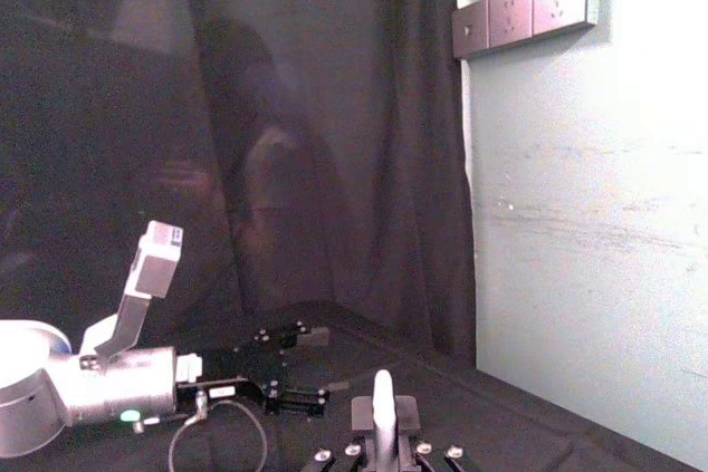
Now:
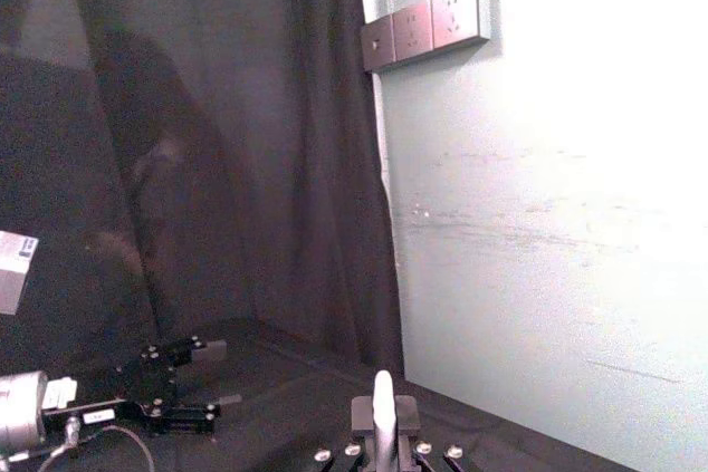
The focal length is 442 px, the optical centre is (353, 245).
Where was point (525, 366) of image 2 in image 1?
[610, 369]
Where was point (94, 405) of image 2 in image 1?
[219, 382]
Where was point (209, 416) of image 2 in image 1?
[321, 401]
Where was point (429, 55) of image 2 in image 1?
[526, 41]
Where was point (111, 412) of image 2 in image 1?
[232, 389]
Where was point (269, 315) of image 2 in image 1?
[347, 299]
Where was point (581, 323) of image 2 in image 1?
[680, 330]
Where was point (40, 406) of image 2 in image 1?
[175, 379]
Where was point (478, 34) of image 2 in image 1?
[585, 19]
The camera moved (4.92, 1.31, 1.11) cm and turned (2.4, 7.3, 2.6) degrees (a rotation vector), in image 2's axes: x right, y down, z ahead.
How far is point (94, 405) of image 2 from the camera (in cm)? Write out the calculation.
In image 1: (219, 382)
Lens distortion: small
Without the rotation = (219, 382) rotated by (-2.4, -7.3, -2.6) degrees = (160, 417)
Parallax in x = 160 - 94 = 66 px
Pixels from centre = 160 - 353 = -193 px
Depth = (focal length · move right - pixels from centre · move ahead) / parallax = (442 · 4.92 - (-193) · 1.11) / 66 = (2174.64 - (-214.23)) / 66 = 2388.87 / 66 = 36.2 cm
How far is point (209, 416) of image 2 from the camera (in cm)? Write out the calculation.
In image 1: (321, 401)
Lens distortion: small
Without the rotation = (321, 401) rotated by (-2.4, -7.3, -2.6) degrees = (270, 428)
Parallax in x = 270 - 209 = 61 px
Pixels from centre = 270 - 353 = -83 px
Depth = (focal length · move right - pixels from centre · move ahead) / parallax = (442 · 4.92 - (-83) · 1.11) / 61 = (2174.64 - (-92.13)) / 61 = 2266.77 / 61 = 37.2 cm
